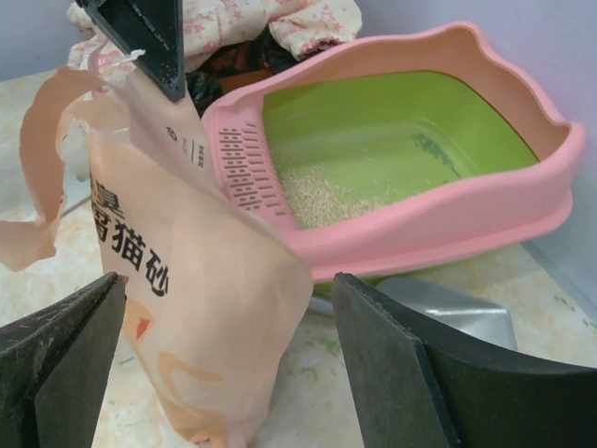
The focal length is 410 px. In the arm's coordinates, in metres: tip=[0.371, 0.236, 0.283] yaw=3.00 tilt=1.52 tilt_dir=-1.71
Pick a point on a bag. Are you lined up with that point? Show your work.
Bag: pixel (220, 284)
Where the gripper would land if it went straight down: (230, 349)
Offset right in the picture ≈ -0.005 m
Offset up in the picture ≈ 0.021 m
Picture right, in the arm's axes = (cos(yaw), sin(yaw)) = (cos(3.00), sin(3.00)) = (-0.990, 0.141)
Picture up, in the arm's axes = (-sin(yaw), cos(yaw)) = (-0.141, -0.990)
Move = offset right × picture right + offset up × picture up = -0.005 × (-0.990, 0.141) + 0.021 × (-0.141, -0.990) = (0.002, -0.021) m
Target = tip + move = (0.371, 0.236) + (0.002, -0.021) = (0.373, 0.215) m
Length of the move = √(0.002² + (-0.021)²) = 0.021 m
Lined up (within 0.02 m)? 0.021 ≥ 0.02, so no
